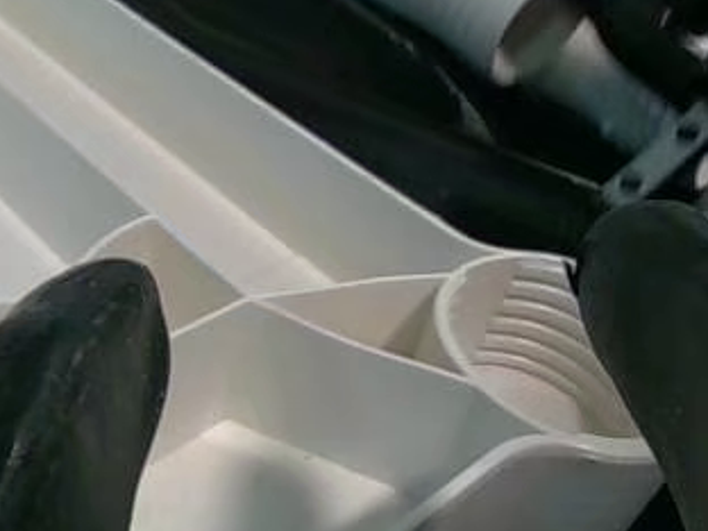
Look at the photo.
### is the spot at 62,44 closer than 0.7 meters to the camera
Yes.

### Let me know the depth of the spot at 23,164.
Approximately 0.237 meters.

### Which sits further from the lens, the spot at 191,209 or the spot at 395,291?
The spot at 191,209.

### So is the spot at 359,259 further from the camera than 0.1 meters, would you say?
Yes.

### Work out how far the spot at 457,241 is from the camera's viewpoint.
Approximately 0.225 meters.

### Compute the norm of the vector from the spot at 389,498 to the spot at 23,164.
Approximately 0.129 meters.

